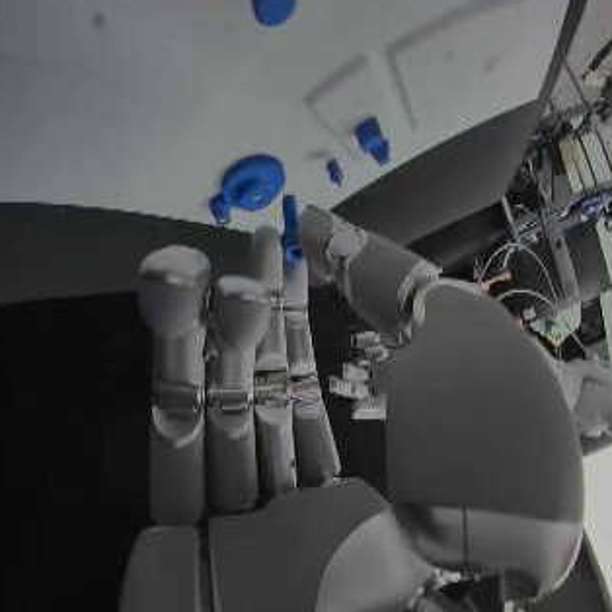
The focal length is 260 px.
(1) how far away is the spot at (x=143, y=250) from the camera in this shot
Report lengths in centimeters. Just the number.
Solution: 28.2
(2) how far away is the spot at (x=320, y=82) from the camera in this shot
Report lengths in centimeters. Just the number.
Solution: 16.7
(3) how far away is the spot at (x=476, y=160) from the camera in this shot
Report lengths in centimeters. Just the number.
Solution: 33.6
(4) how far away is the spot at (x=558, y=301) from the camera in this shot
Report lengths in centimeters. Just the number.
Solution: 87.5
(5) how far away is the spot at (x=281, y=73) from the camera in this shot
Report lengths in centimeters. Just the number.
Solution: 15.3
